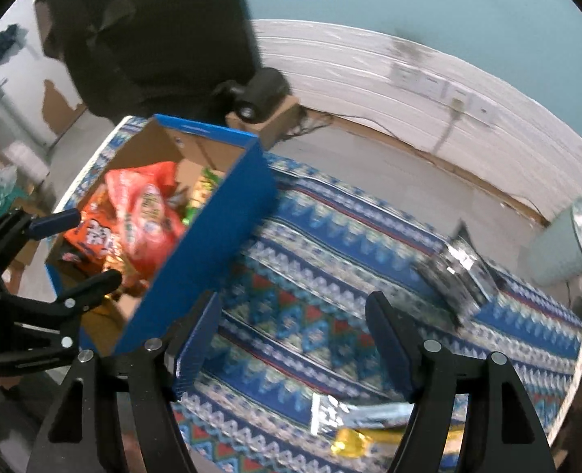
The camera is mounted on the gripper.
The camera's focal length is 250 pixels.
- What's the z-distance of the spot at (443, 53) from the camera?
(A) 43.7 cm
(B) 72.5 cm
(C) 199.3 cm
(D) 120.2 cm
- (A)
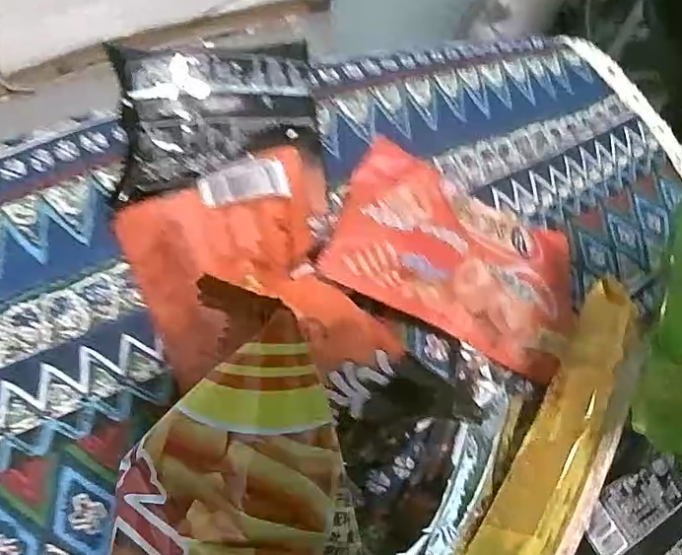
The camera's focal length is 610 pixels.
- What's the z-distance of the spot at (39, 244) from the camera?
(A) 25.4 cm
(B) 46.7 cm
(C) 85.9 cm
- (A)
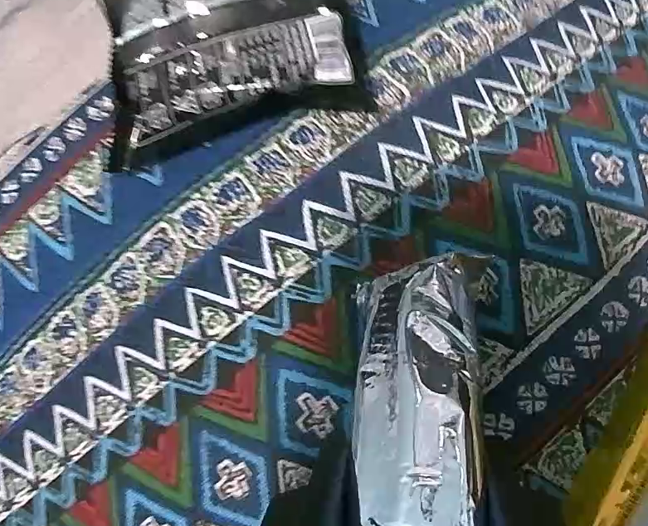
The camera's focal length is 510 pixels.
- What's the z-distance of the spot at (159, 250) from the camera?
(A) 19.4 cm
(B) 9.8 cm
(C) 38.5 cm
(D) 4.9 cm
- (A)
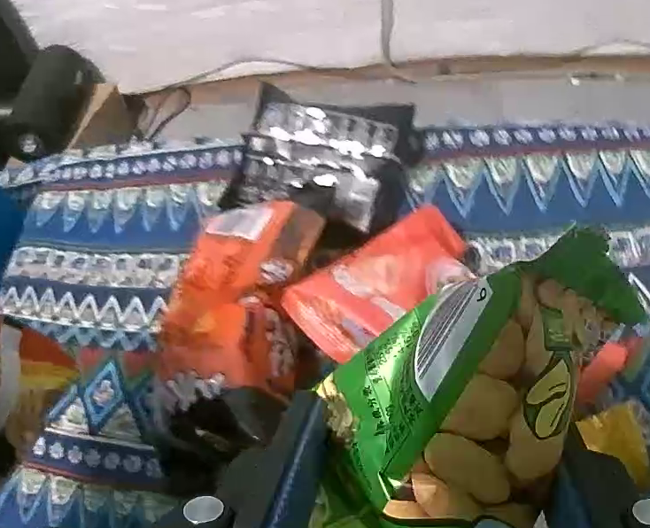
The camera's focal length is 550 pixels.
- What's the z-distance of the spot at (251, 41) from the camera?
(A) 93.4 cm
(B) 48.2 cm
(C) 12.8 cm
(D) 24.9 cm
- (A)
